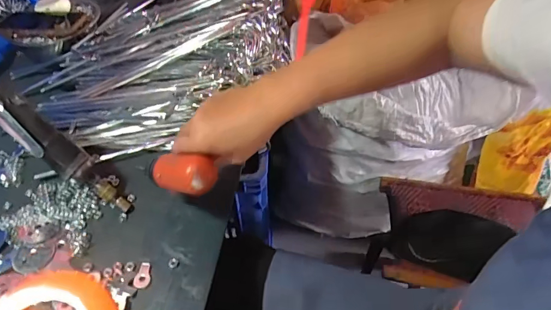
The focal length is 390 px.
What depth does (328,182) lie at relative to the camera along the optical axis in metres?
0.867

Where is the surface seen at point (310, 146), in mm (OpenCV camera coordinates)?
(73, -18, 823)

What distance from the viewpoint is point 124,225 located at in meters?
0.483

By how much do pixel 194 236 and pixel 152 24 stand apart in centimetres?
39.4

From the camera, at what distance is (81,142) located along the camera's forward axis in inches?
23.30

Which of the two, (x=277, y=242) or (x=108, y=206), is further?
(x=277, y=242)

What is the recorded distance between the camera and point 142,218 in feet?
1.613

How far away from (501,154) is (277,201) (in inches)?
27.30

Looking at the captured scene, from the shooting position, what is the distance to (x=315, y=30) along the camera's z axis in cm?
74.2

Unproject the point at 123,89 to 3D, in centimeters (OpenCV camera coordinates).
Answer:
(-24.8, -10.7, 61.4)

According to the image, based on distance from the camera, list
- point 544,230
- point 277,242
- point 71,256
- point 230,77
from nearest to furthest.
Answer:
1. point 544,230
2. point 71,256
3. point 230,77
4. point 277,242

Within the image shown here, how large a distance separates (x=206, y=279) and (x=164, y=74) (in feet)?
1.117

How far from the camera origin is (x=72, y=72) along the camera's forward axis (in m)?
0.668

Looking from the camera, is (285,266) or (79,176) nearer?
(79,176)

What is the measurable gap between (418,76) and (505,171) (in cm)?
58.6

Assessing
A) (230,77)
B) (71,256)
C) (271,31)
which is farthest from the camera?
(271,31)

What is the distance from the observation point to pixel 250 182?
0.746m

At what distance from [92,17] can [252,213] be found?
0.531m

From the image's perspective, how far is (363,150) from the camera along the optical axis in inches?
31.10

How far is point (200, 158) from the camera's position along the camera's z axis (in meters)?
0.397

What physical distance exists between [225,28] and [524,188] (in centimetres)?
74.2

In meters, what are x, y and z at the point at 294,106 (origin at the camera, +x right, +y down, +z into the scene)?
(0.019, -0.050, 0.394)

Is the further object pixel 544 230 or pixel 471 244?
pixel 471 244
